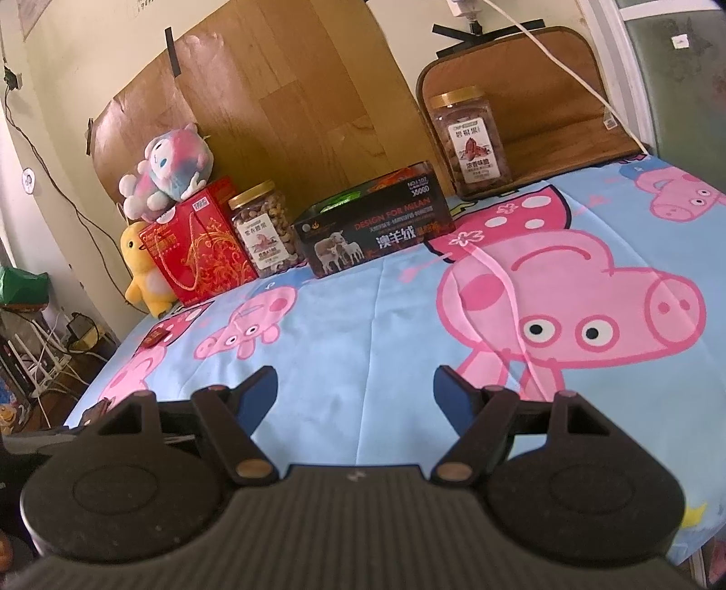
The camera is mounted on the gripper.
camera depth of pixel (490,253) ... 32.4 cm
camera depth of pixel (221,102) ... 56.0 cm
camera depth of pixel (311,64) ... 50.8 cm
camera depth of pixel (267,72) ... 52.1 cm
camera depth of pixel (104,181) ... 66.2 cm
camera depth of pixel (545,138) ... 50.1 cm
